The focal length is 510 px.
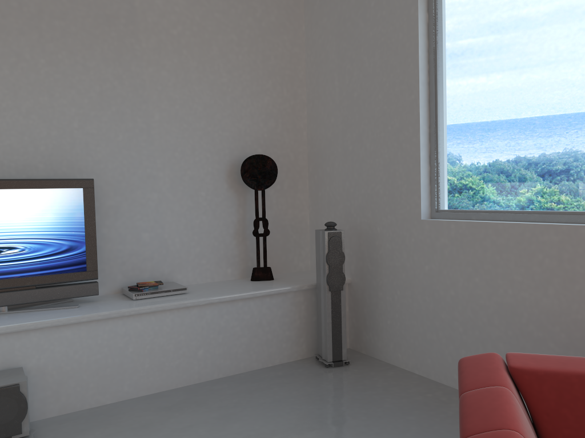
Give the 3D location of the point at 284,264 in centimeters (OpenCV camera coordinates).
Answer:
(-8, 45, 493)

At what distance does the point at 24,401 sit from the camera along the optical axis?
291cm

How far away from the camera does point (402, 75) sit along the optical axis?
3.90 m

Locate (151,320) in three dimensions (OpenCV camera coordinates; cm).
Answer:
(-101, 73, 364)

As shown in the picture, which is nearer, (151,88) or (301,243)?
(151,88)

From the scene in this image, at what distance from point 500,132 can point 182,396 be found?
9.33ft

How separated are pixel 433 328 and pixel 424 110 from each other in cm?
162

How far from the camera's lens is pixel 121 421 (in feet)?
10.5

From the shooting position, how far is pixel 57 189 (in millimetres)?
3616

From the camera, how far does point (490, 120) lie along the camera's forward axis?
11.2 feet

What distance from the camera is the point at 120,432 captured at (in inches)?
121

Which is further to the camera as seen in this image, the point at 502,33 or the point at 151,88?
the point at 151,88

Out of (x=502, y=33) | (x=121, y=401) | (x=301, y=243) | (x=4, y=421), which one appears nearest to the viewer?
(x=4, y=421)

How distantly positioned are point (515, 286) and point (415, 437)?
1.11 metres

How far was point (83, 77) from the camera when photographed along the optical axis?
3.91 m

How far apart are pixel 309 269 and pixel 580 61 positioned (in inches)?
118

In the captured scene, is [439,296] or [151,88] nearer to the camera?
[439,296]

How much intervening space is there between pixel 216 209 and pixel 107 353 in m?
1.58

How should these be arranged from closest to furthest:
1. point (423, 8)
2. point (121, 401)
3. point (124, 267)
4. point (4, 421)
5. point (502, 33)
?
point (4, 421), point (502, 33), point (121, 401), point (423, 8), point (124, 267)

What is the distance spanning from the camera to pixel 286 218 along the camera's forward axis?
4934mm

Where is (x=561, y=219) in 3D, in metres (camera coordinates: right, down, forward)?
(1.60, 0.01, 3.00)

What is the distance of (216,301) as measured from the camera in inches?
152

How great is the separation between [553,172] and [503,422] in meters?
2.00
